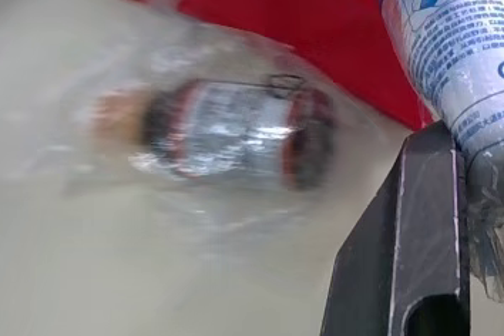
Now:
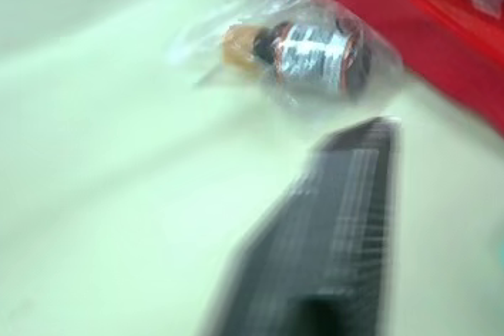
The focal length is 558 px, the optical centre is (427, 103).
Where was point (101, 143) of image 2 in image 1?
out of view
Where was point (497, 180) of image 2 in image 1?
out of view
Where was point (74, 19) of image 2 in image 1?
out of view
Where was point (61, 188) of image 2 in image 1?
out of view
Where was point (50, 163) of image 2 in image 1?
out of view
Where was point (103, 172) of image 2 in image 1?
out of view
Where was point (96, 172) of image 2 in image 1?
out of view
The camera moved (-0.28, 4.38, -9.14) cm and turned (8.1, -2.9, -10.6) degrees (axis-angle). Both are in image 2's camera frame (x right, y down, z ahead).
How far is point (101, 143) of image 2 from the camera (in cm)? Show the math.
Same point in image 1: out of view, so can't triangulate
Depth by eye: about 22.4 cm
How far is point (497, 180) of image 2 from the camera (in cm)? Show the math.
Same point in image 1: out of view, so can't triangulate
Depth by eye: about 21.4 cm
